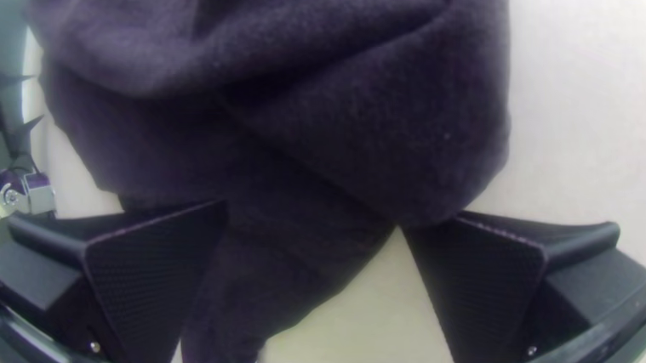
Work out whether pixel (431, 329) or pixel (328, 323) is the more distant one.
Pixel (328, 323)

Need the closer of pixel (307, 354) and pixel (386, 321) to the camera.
Pixel (386, 321)

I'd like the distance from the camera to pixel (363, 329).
13.9cm

